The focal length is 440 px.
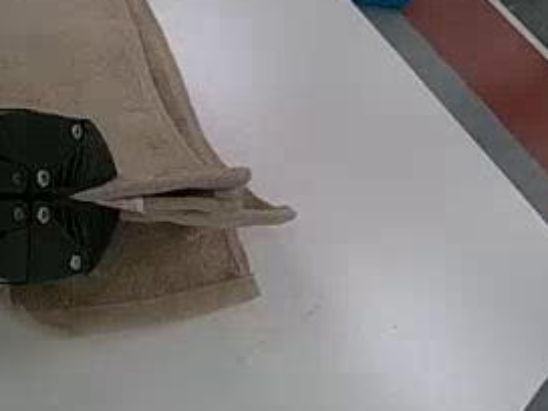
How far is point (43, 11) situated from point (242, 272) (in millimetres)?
230

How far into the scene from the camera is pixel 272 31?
41.0 centimetres

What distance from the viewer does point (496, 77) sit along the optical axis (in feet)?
7.231

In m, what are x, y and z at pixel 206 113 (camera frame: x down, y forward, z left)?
(-0.071, 0.335, 0.052)

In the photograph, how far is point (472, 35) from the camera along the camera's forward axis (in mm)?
2328

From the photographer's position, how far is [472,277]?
1.148ft

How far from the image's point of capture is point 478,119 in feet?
6.384

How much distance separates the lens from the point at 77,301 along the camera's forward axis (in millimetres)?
235

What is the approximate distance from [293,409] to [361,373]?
5.2cm

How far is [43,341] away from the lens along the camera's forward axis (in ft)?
0.733

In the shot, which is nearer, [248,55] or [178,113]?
[178,113]

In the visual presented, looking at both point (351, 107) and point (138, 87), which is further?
point (351, 107)

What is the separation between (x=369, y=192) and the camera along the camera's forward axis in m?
0.354

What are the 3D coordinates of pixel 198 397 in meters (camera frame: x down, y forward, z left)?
(0.104, 0.237, 0.041)

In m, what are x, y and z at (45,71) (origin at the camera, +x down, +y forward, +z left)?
(-0.087, 0.278, 0.149)

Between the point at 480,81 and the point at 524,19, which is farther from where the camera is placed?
the point at 524,19

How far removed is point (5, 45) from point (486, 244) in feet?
1.286

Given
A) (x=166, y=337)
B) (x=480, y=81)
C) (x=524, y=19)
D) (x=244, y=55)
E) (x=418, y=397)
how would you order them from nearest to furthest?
1. (x=166, y=337)
2. (x=418, y=397)
3. (x=244, y=55)
4. (x=480, y=81)
5. (x=524, y=19)

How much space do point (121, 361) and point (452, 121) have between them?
0.372 m

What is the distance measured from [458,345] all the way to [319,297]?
0.109 meters

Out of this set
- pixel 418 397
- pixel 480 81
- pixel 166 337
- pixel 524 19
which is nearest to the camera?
pixel 166 337

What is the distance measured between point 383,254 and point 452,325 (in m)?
0.069

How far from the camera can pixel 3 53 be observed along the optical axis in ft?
0.897
